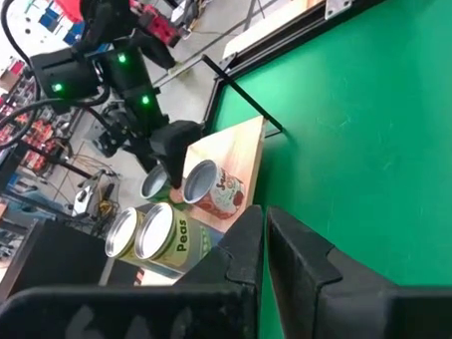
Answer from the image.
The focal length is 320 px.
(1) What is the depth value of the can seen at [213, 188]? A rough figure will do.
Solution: 40 cm.
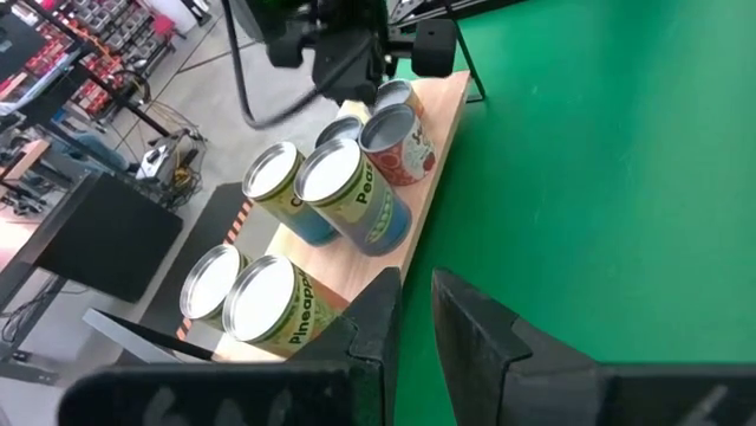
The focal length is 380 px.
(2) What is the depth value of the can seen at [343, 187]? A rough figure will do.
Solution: 30 cm.
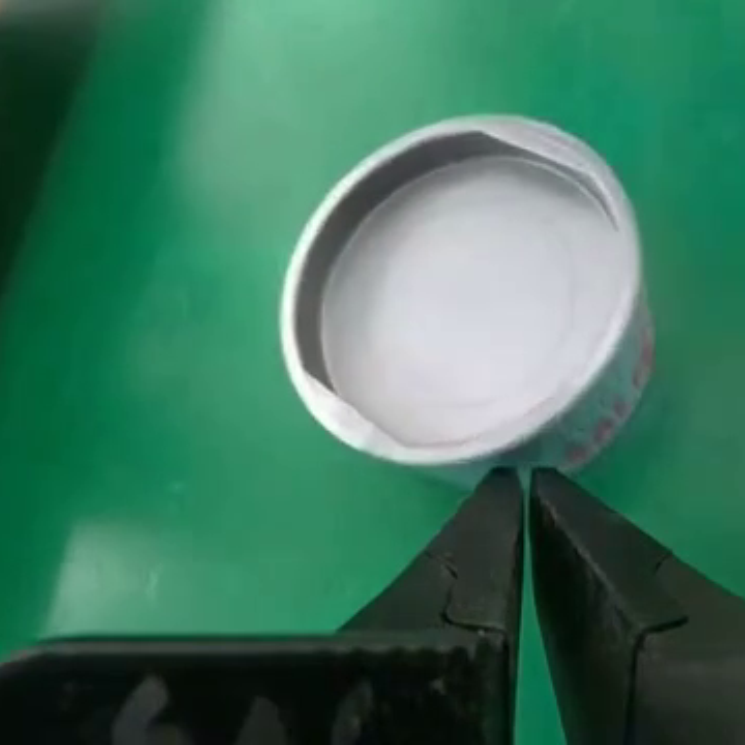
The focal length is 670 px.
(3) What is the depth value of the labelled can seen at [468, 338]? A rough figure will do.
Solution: 10 cm.
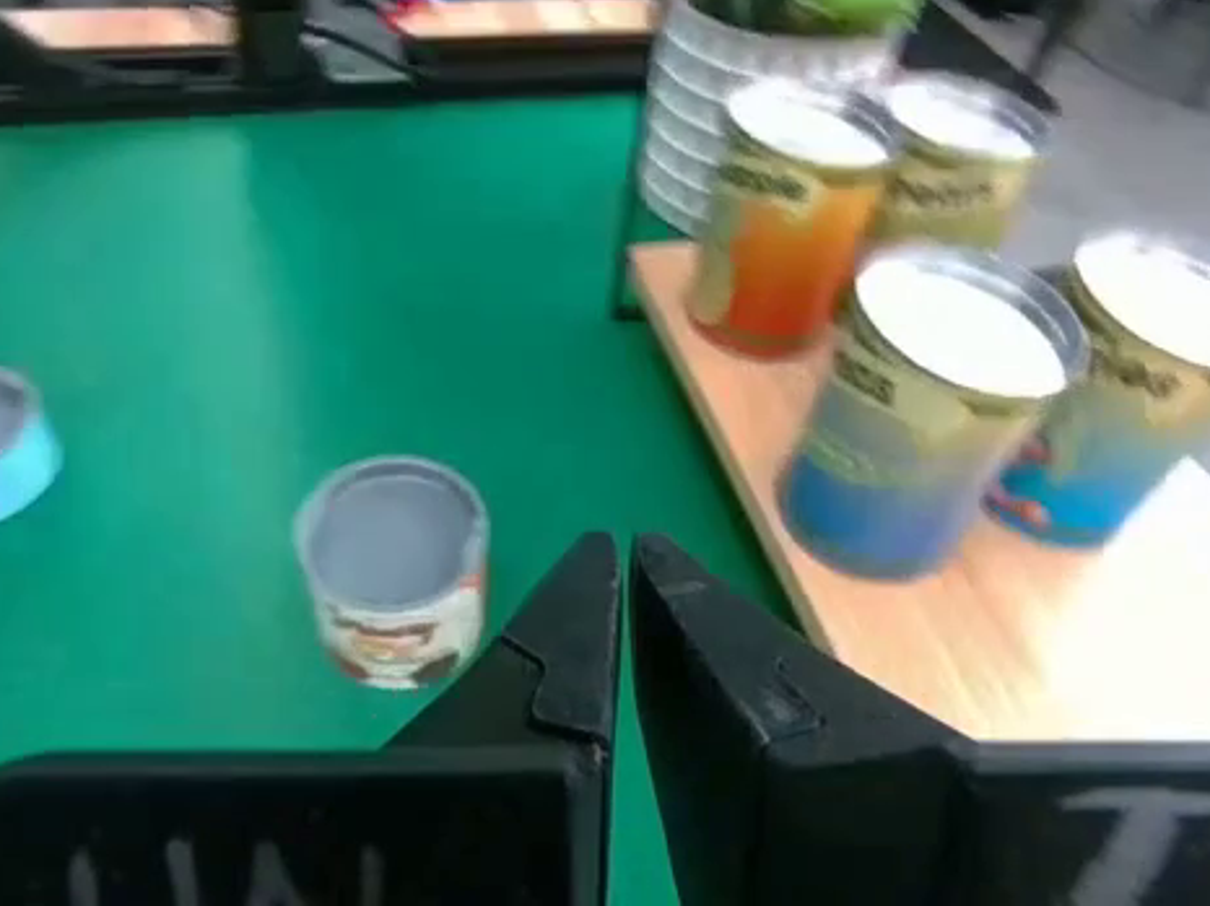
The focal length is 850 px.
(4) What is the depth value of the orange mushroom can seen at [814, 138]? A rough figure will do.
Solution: 32 cm.
